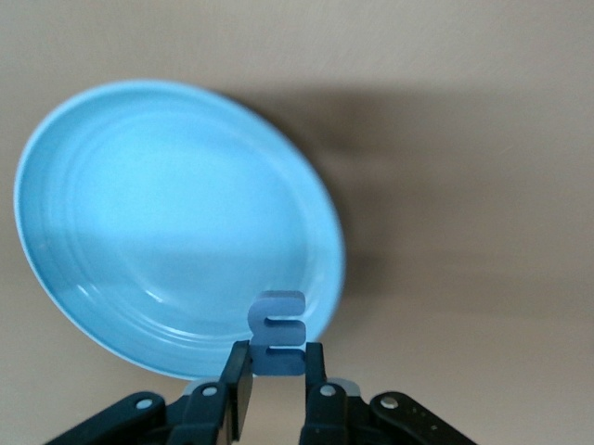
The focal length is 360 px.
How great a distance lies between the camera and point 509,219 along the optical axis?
0.669ft

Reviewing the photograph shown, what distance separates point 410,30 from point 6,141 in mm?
242

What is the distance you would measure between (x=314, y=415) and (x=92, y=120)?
18.5 centimetres

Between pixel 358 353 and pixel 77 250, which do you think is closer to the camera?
pixel 77 250

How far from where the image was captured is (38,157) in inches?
7.81

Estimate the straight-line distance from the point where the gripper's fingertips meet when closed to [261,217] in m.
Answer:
0.09

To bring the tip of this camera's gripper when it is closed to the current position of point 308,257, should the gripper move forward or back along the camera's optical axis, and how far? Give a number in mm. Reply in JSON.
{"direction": "forward", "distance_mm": 52}

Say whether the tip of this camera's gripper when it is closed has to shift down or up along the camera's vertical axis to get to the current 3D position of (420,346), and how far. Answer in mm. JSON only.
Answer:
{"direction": "down", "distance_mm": 21}

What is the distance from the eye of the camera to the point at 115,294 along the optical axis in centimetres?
24.9

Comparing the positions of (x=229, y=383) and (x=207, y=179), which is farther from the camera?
(x=207, y=179)

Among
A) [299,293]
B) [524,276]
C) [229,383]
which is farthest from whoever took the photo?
[524,276]

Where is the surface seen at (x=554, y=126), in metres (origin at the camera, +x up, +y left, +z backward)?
(0.051, -0.129, -0.181)

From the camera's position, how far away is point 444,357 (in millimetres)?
251

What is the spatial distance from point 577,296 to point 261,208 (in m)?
0.20

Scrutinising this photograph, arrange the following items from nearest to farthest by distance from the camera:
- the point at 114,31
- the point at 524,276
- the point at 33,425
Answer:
1. the point at 114,31
2. the point at 524,276
3. the point at 33,425

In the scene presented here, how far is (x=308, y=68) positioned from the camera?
183mm

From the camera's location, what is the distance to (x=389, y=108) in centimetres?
18.7

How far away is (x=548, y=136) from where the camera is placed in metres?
0.18

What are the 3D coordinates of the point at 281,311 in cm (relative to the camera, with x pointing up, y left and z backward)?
(-3.6, 0.8, -15.3)

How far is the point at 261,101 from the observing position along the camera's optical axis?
192 mm

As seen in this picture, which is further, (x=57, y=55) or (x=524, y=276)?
(x=524, y=276)

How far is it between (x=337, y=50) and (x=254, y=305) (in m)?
0.13

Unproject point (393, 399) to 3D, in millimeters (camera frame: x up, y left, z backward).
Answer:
(-53, -28, -109)

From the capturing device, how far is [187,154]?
0.20m

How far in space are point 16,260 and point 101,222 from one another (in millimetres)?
89

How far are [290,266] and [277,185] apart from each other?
0.05 m

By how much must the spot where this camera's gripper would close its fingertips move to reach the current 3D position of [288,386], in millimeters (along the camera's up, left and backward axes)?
(-63, -1, -116)
